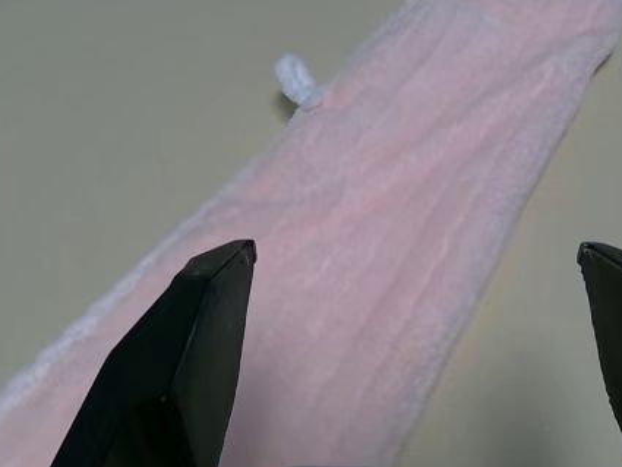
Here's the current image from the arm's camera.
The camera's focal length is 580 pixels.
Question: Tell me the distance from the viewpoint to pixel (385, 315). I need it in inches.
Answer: Approx. 7.8 in

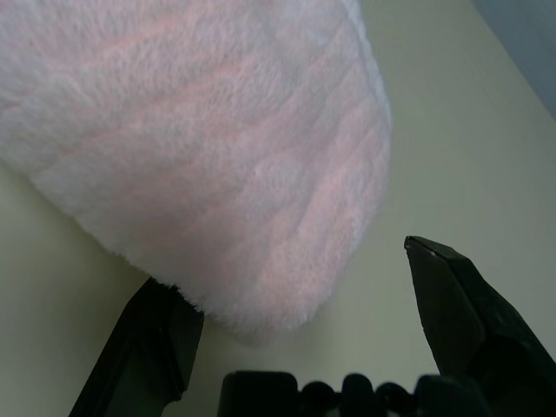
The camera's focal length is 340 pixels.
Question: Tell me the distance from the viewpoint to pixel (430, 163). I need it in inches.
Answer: Approx. 12.7 in

